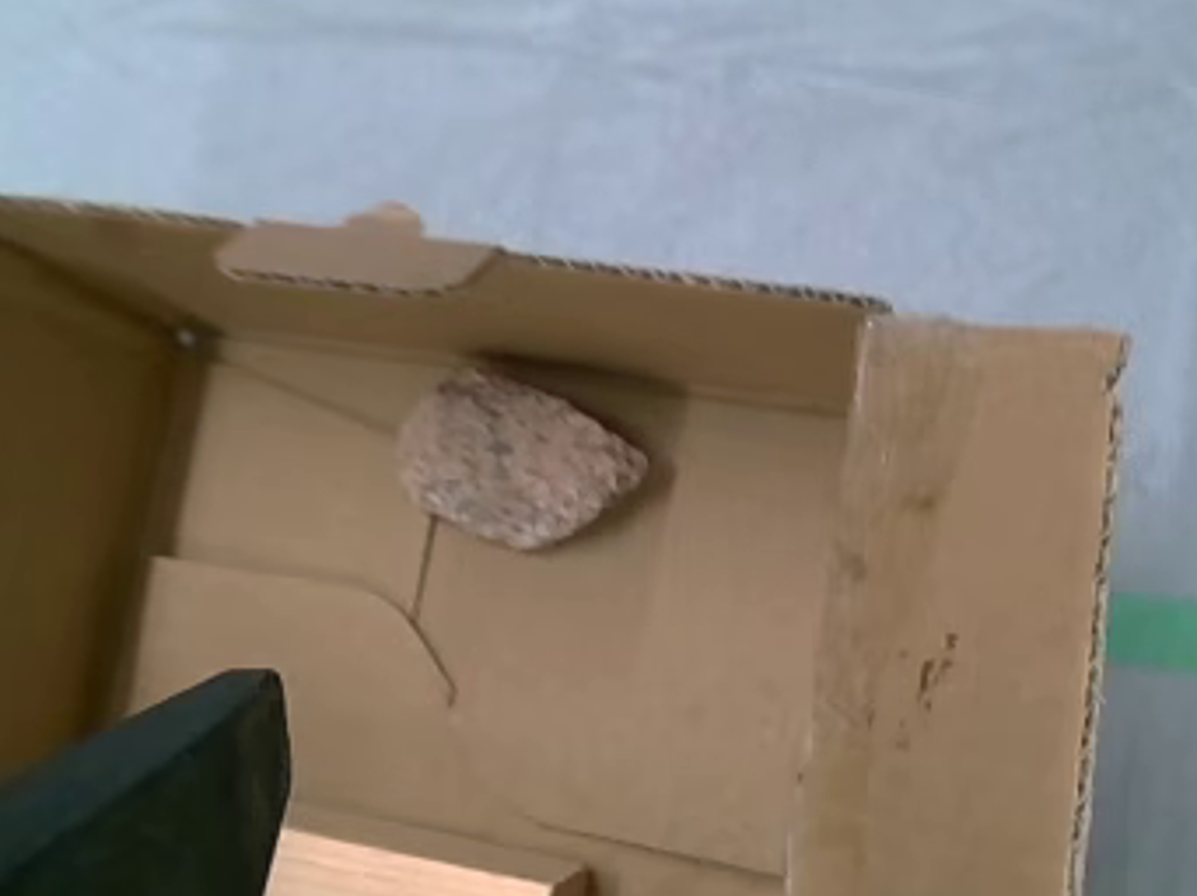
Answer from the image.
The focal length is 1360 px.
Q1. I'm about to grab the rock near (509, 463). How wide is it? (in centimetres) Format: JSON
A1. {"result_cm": 6.1}

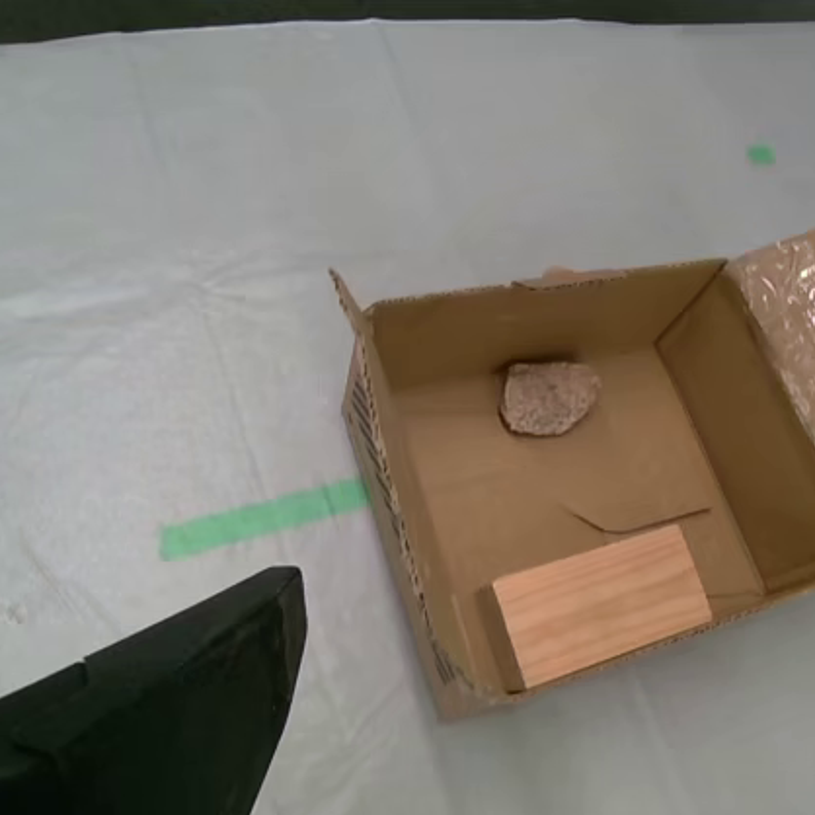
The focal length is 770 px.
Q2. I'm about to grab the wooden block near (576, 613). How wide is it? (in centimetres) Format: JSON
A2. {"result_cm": 6.1}

